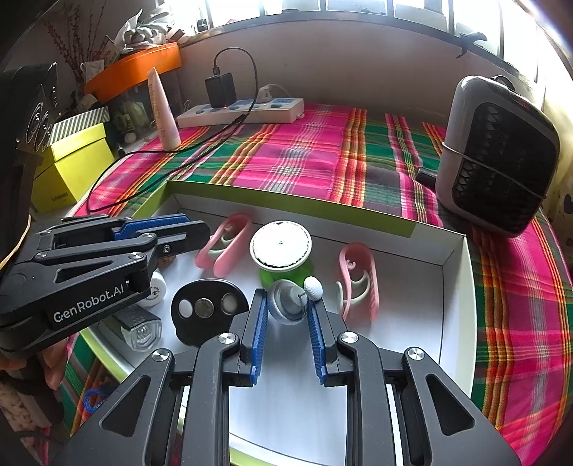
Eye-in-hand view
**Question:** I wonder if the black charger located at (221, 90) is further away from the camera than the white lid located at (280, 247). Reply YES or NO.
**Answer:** YES.

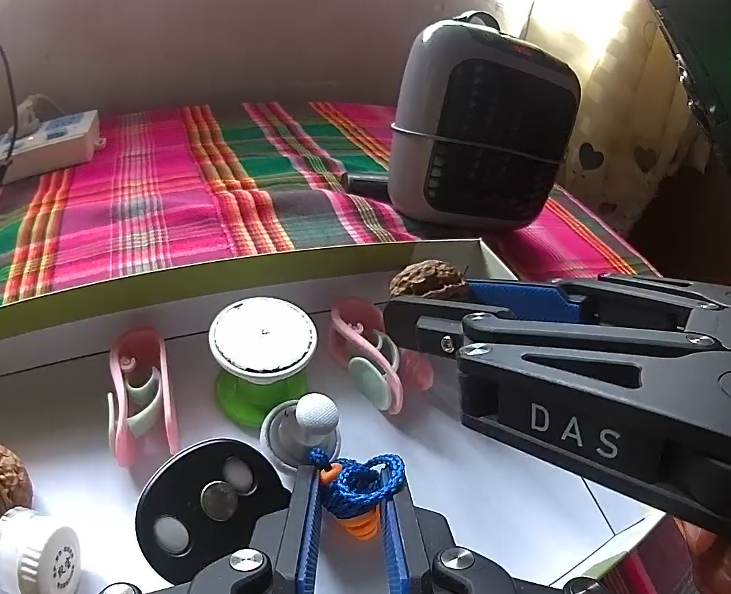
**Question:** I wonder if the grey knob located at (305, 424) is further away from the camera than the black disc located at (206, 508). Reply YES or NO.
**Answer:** YES.

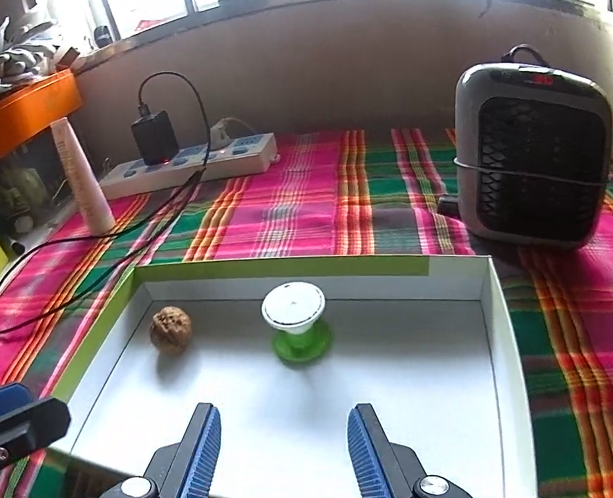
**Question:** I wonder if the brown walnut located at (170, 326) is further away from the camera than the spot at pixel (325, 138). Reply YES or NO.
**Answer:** NO.

